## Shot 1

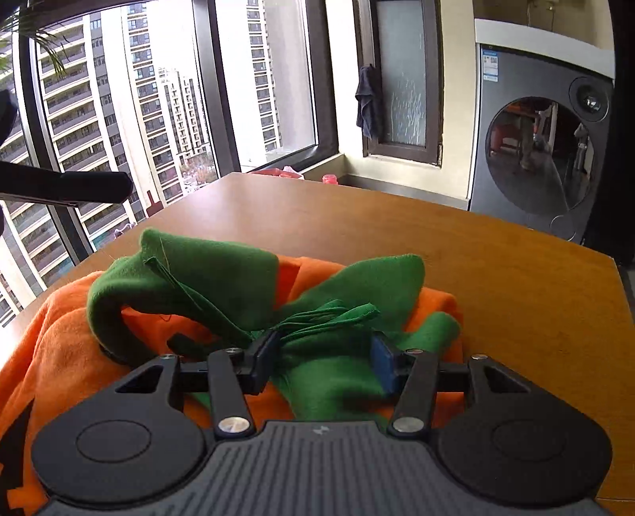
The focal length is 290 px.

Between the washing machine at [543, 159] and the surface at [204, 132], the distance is 148.8 centimeters.
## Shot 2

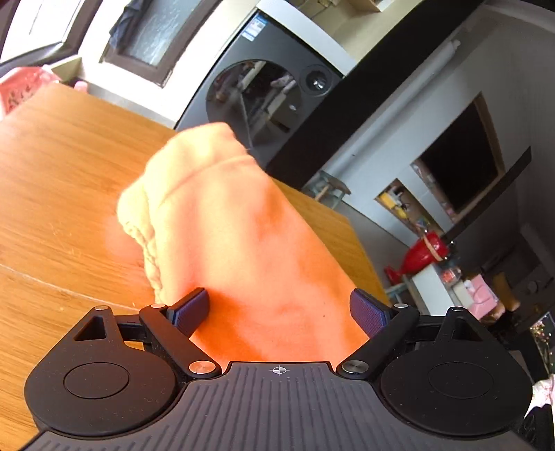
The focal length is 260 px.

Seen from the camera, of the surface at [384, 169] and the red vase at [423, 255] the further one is the surface at [384, 169].
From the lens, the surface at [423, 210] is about 323.6 centimeters away.
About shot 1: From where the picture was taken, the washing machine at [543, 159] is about 99.3 centimeters away.
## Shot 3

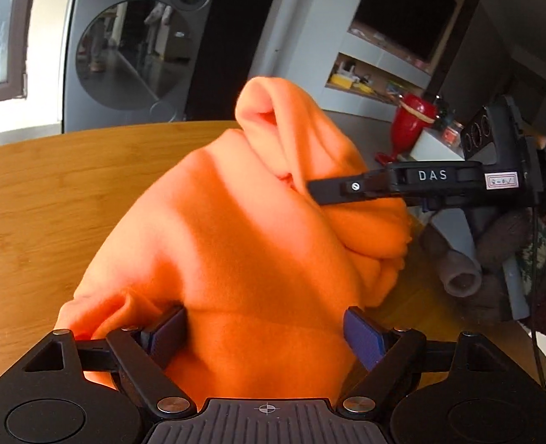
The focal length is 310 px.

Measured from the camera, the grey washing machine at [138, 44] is 111.1 centimeters away.
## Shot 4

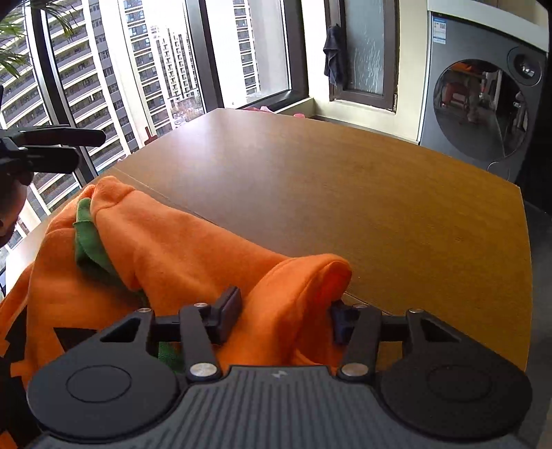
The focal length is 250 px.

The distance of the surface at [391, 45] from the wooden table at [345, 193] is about 141.5 centimeters.
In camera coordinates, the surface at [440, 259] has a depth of 17.0 centimeters.
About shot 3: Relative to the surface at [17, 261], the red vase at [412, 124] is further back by 170.0 centimeters.
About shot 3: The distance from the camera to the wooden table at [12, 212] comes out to 19.2 centimeters.
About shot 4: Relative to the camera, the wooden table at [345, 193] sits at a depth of 23.7 centimeters.
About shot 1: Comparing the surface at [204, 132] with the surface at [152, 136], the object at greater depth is the surface at [204, 132].
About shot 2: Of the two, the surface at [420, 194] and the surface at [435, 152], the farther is the surface at [420, 194].
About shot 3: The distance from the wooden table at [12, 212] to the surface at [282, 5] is 234.1 centimeters.
